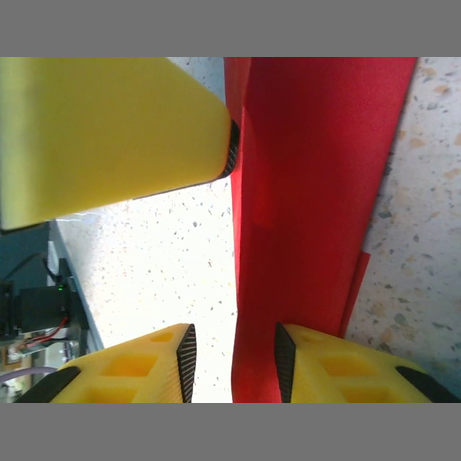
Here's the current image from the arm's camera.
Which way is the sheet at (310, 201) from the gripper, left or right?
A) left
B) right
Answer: B) right
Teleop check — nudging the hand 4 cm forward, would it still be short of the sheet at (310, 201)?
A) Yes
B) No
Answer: B) No
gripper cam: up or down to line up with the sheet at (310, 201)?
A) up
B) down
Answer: A) up
